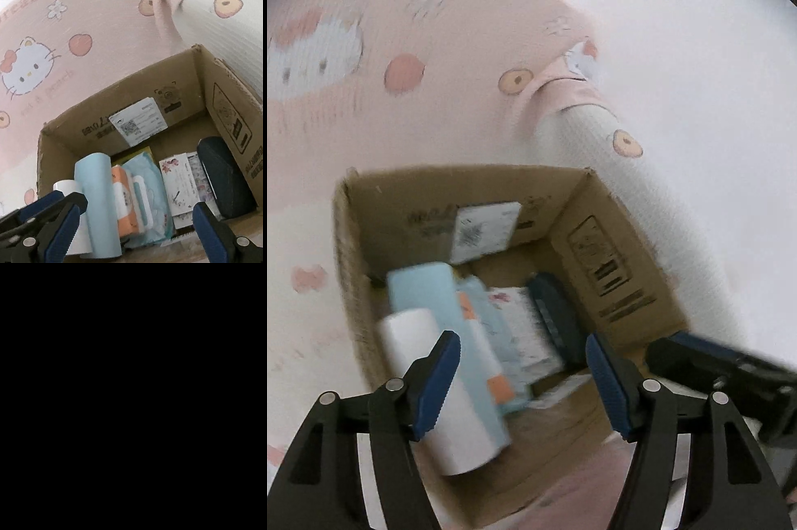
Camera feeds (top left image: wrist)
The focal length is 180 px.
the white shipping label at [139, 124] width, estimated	8 cm
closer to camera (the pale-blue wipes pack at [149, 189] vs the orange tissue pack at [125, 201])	The orange tissue pack
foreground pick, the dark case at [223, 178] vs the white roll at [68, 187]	The white roll
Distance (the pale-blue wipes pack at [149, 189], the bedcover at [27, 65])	46 cm
